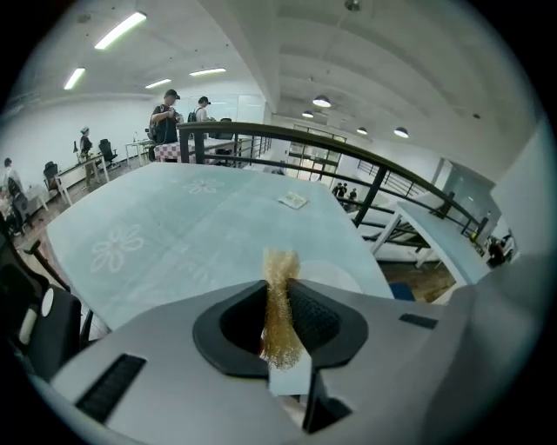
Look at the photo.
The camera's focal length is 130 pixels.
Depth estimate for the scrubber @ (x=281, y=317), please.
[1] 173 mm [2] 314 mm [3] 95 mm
3
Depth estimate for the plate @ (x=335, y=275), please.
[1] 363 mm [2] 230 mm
2
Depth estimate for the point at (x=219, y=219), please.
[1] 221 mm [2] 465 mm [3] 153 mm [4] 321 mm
4
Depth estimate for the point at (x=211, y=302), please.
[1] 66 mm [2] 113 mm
1
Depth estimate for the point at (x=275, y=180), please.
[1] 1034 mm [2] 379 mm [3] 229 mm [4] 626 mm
4
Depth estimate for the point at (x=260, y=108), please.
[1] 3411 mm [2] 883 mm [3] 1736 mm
1
